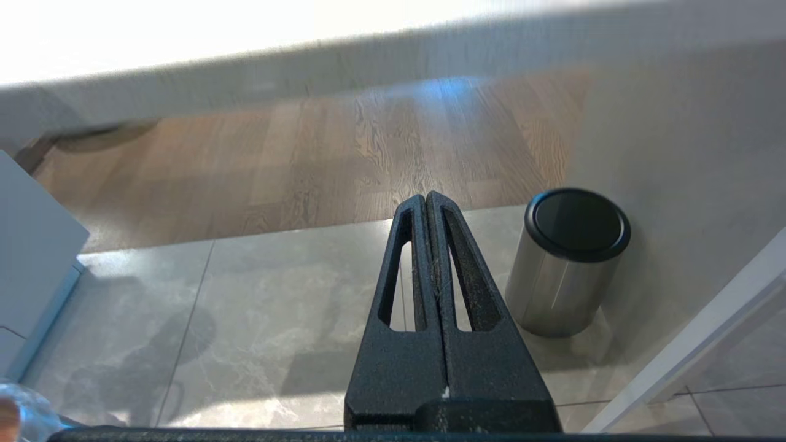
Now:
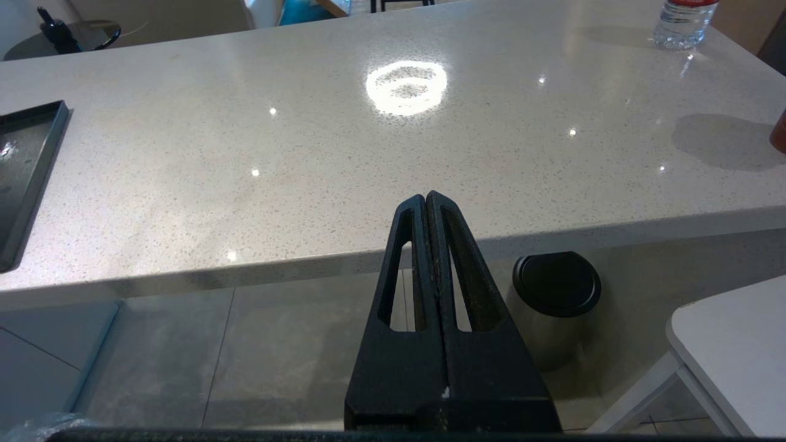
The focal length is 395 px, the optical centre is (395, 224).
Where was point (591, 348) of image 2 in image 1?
[613, 310]
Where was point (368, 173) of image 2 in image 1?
out of view
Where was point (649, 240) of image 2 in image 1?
[760, 37]
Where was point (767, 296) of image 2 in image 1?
out of view
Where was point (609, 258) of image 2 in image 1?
[638, 196]
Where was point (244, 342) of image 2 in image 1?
[217, 309]
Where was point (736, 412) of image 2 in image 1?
out of view
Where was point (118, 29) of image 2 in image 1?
out of view
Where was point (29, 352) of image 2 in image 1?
out of view
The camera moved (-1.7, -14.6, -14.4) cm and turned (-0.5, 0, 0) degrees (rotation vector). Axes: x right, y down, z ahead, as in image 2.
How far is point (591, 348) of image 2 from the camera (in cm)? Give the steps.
Same point in image 1: (613, 310)
Lens distortion: small
With the camera's turn undone = (613, 310) rotated by (0.5, 0, 0) degrees = (613, 306)
Disparity in y = 306 - 348 = -42 px
Pixels from centre = 306 - 224 = 82 px
Depth = (focal length · move down - pixels from centre · move ahead) / disparity = (395 · (-14.6) - 82 · (-14.4)) / (-42) = (-5767 - (-1180.8)) / (-42) = -4586.2 / (-42) = 109.2 cm
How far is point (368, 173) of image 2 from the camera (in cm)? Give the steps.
Same point in image 1: out of view, so can't triangulate
Depth ≈ 47.5 cm
